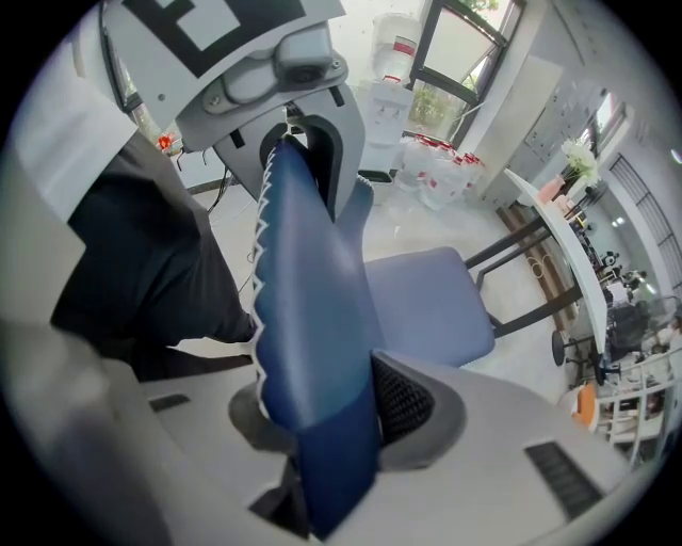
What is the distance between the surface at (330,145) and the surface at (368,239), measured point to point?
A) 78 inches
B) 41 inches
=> B
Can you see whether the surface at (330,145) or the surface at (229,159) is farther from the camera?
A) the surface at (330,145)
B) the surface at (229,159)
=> A
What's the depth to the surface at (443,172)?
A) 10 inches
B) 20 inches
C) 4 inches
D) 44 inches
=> D
